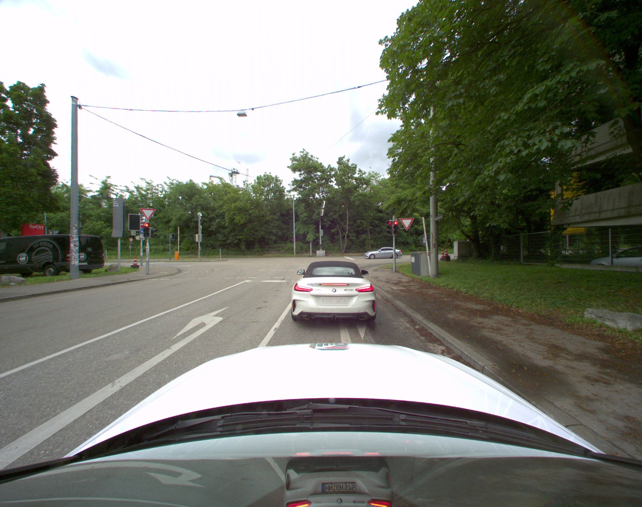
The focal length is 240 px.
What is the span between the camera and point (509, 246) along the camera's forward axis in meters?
19.7

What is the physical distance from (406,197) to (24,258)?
73.7ft

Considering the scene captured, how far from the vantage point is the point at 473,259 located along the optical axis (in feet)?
59.8

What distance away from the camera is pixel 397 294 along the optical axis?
7777 millimetres

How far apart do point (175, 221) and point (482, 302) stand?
42.8 metres

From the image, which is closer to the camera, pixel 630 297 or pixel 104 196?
pixel 630 297

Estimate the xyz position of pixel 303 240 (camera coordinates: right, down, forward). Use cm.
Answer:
(-392, -209, 4261)

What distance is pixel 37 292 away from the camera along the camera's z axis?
8.50 m

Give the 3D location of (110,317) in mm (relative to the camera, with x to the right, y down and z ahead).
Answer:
(-4997, 1509, 5593)

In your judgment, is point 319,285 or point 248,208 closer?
point 319,285

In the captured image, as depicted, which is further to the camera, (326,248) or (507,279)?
(326,248)

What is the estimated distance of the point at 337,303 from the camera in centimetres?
472

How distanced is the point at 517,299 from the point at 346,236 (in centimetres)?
3899

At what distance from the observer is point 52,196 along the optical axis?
61.8 feet

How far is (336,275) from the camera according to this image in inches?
204

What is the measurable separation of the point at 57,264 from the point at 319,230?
34.4 m

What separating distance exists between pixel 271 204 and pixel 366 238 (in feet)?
55.3

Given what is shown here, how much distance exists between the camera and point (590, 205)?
426 inches

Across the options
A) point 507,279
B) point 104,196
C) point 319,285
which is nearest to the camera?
point 319,285

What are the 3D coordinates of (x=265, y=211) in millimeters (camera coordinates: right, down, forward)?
(-9681, -6452, 38545)

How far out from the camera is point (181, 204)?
40905mm

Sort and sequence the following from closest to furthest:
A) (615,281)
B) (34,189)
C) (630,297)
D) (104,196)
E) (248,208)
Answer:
(630,297), (615,281), (34,189), (248,208), (104,196)

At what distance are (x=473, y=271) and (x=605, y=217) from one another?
5366mm
